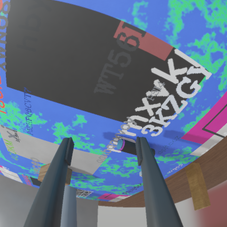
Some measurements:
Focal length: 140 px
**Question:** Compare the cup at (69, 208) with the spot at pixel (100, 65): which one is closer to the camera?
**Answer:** the spot at pixel (100, 65)

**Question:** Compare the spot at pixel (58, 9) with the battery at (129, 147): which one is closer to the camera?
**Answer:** the spot at pixel (58, 9)

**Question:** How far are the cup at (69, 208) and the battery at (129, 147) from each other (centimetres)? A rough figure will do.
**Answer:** 25cm

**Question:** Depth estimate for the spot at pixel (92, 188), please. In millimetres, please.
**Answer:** 314mm

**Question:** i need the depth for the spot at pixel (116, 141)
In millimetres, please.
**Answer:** 168mm

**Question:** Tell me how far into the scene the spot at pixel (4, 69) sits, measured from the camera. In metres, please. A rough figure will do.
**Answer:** 0.10m

